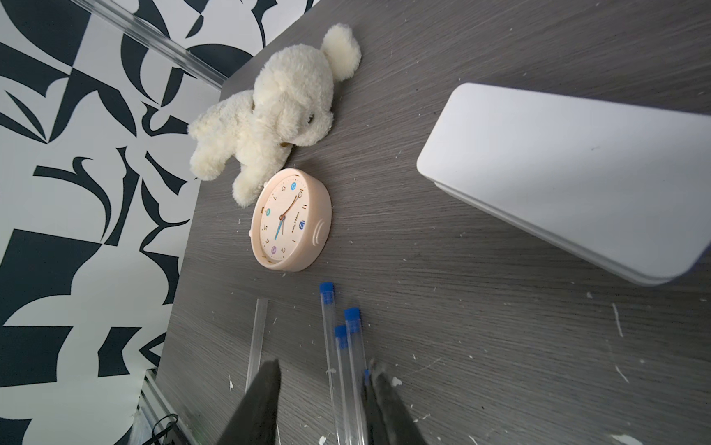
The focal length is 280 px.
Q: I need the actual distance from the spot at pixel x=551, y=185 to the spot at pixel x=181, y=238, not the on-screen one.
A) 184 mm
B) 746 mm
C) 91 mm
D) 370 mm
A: B)
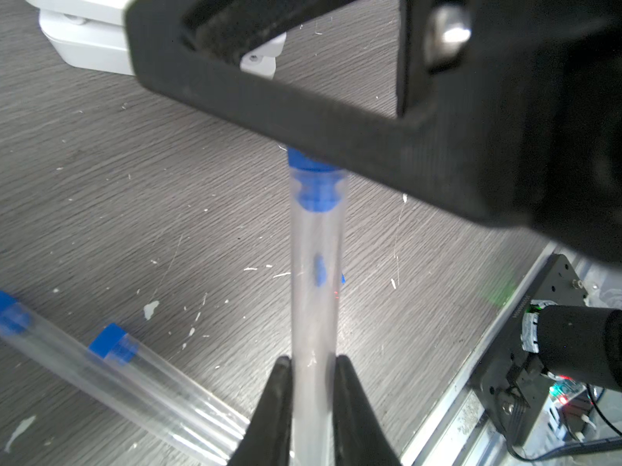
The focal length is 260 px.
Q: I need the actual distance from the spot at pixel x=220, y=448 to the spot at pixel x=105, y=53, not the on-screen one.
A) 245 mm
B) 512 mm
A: A)
